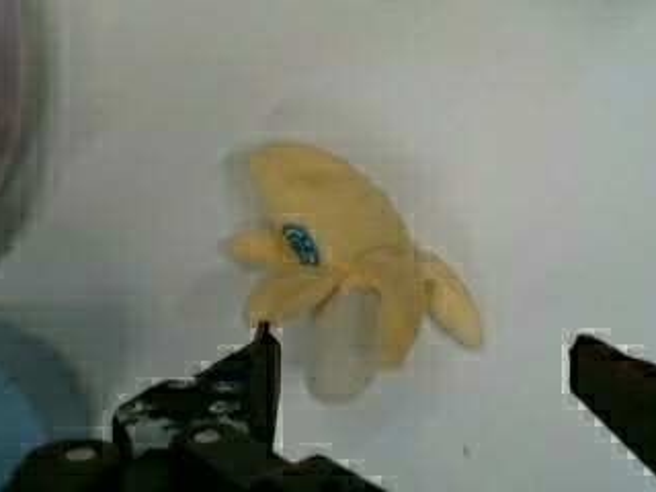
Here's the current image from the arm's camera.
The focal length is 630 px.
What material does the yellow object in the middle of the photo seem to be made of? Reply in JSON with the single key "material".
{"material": "fabric"}
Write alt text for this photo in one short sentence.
A soft yellow plush toy shaped like a peeled banana lies on a white surface near a black gripper.
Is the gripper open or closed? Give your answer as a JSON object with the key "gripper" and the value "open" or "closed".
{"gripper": "open"}
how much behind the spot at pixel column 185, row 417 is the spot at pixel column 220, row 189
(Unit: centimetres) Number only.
16.8
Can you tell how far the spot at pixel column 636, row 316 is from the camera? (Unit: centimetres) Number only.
27.7
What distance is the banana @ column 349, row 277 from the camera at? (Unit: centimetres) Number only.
26.8
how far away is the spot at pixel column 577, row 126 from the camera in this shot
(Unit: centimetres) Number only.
28.6
